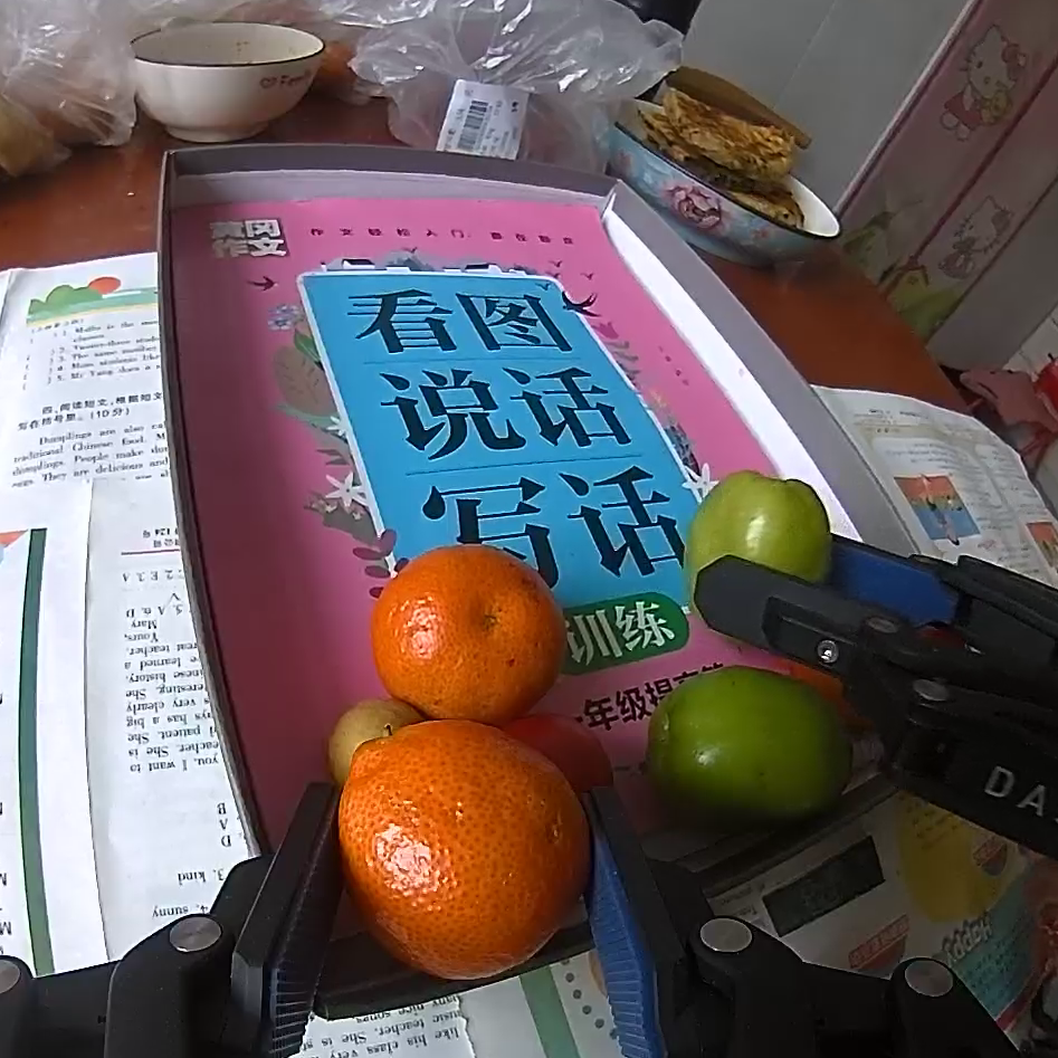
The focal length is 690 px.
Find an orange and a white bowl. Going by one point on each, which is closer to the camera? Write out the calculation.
Orange: at (460, 826), depth ≈ 9.6 cm
White bowl: at (206, 79), depth ≈ 24.5 cm
Comparison: 9.6 < 24.5
Closer: orange
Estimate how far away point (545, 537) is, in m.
0.200
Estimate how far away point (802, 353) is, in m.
0.339
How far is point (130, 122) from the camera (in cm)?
25.8
